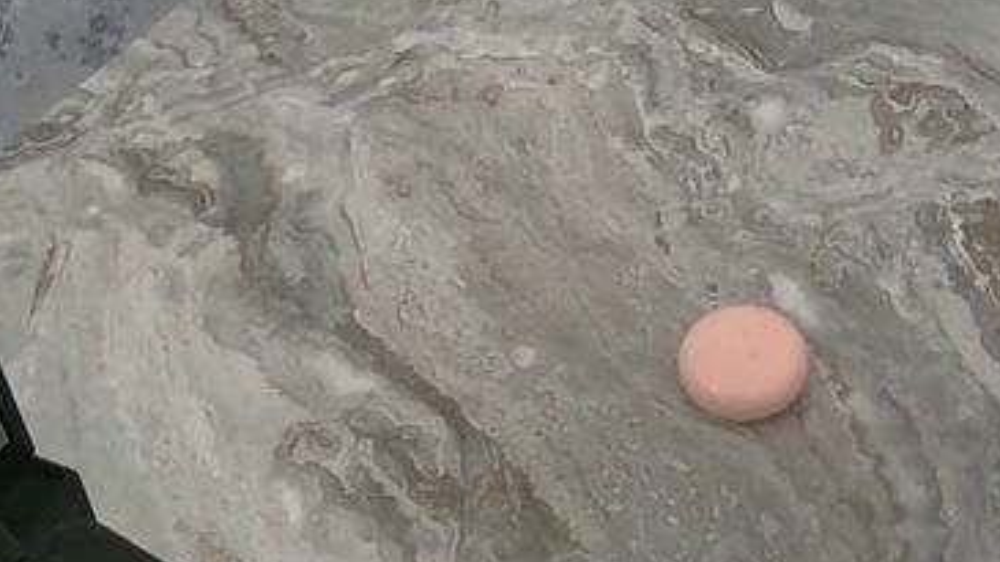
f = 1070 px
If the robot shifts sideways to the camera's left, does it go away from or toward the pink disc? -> away from
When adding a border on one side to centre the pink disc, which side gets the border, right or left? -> right
